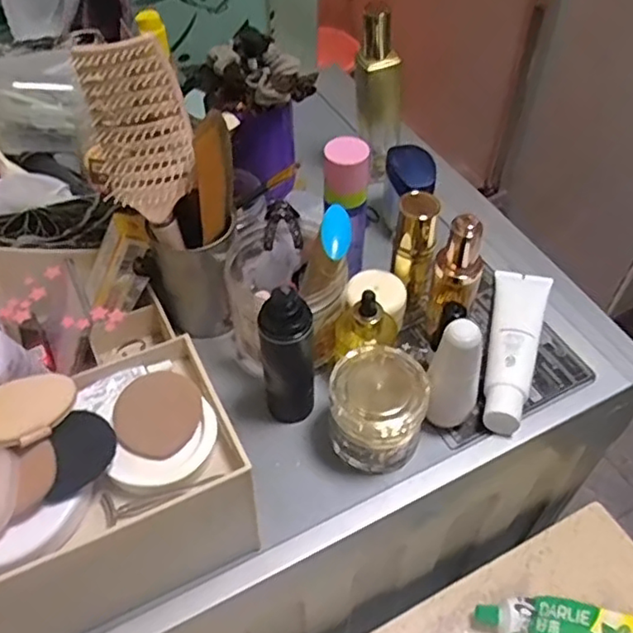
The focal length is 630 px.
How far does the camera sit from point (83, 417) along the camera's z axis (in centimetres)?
36.6

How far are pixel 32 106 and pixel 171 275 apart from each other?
244 millimetres

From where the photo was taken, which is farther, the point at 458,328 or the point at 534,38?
the point at 534,38

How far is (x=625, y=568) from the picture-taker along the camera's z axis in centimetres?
65.9

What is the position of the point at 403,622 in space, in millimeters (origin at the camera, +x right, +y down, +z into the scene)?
(86, 303, 626)

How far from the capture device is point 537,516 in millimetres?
717

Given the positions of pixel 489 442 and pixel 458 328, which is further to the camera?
pixel 489 442

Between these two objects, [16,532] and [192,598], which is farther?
[192,598]

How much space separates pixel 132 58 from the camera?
0.435 m

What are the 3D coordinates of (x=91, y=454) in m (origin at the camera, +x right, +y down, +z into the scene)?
(-0.126, 0.077, 0.354)

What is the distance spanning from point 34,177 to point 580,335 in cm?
53.4

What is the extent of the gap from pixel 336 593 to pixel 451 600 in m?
0.163

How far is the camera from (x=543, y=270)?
624mm

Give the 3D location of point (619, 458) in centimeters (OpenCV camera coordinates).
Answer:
(74.5, 34.8, 156.2)

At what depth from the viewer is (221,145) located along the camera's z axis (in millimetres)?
470

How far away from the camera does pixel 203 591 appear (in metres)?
0.451

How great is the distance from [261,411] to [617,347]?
31.6cm

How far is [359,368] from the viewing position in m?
0.463

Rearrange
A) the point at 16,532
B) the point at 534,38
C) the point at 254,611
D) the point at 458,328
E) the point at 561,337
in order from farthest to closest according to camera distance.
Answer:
the point at 534,38 > the point at 561,337 > the point at 254,611 > the point at 458,328 > the point at 16,532

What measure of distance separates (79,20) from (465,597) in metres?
0.962

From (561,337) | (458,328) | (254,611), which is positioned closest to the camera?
(458,328)

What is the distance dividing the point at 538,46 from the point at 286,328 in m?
2.102

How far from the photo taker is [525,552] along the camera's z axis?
26.28 inches
